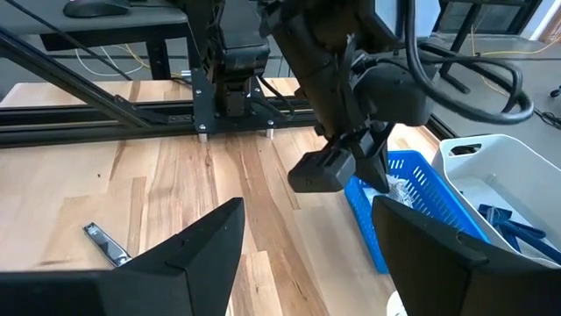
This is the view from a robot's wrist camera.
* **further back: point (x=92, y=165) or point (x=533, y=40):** Point (x=533, y=40).
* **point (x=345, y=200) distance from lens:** 383 millimetres.
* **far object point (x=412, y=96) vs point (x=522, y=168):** Point (x=522, y=168).
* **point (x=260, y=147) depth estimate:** 444 millimetres.
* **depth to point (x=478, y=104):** 2532 millimetres.
